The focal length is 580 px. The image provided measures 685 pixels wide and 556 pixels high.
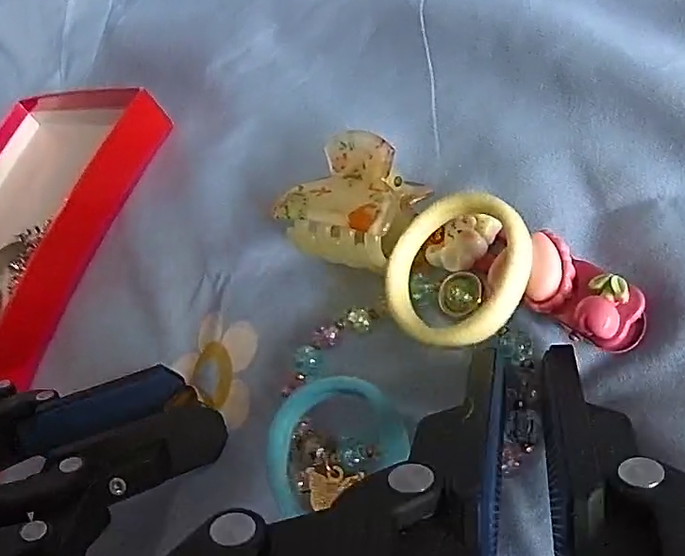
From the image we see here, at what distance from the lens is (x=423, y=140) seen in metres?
0.17

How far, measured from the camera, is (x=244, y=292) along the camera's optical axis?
0.18 metres

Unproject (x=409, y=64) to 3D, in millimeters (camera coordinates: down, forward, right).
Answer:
(-72, 188, 21)

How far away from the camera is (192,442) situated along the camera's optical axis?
0.15 m

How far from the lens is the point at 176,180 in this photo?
245mm

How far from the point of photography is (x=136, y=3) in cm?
41.7

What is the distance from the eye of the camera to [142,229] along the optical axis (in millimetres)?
243

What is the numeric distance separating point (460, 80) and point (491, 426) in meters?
0.12

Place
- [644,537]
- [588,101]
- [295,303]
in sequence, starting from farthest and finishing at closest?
[295,303] → [588,101] → [644,537]

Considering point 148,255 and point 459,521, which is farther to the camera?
point 148,255

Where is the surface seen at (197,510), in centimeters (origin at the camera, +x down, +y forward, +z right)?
(6.4, 15.0, -4.4)

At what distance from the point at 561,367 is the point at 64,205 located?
0.750 feet

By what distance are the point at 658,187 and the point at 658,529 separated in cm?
8.7

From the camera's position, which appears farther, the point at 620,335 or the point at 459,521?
the point at 620,335

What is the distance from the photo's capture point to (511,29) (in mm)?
164

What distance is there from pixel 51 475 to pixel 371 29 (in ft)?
0.61

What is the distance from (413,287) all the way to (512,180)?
0.04m

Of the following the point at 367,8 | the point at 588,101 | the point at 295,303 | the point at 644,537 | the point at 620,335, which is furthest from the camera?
the point at 367,8

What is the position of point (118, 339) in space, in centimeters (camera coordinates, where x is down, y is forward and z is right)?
(2.5, 21.3, -8.8)

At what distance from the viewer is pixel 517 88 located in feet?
0.51

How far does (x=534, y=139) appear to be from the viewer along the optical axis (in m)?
0.15

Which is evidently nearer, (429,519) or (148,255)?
(429,519)

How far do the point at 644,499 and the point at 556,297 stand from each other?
2.10 inches
